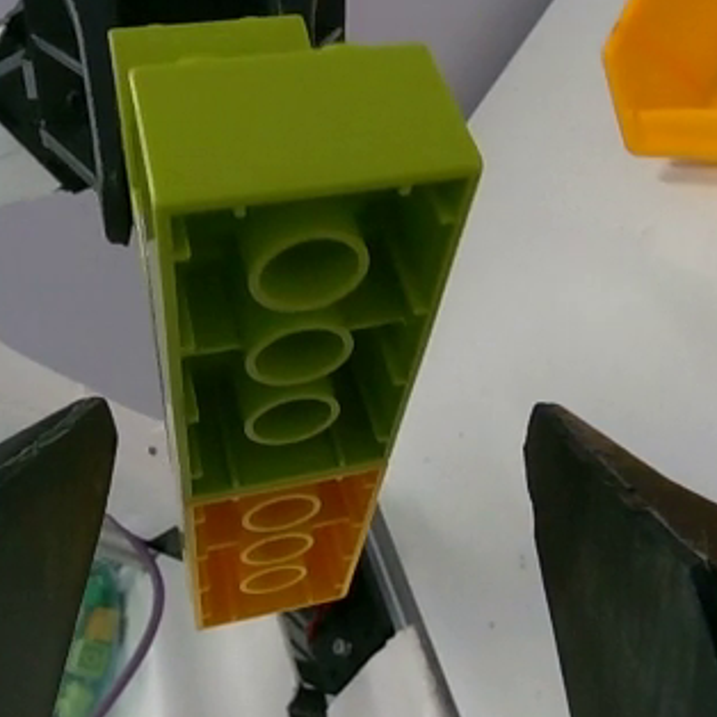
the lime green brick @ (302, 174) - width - 3.1 cm.
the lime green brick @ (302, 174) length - 6.4 cm.
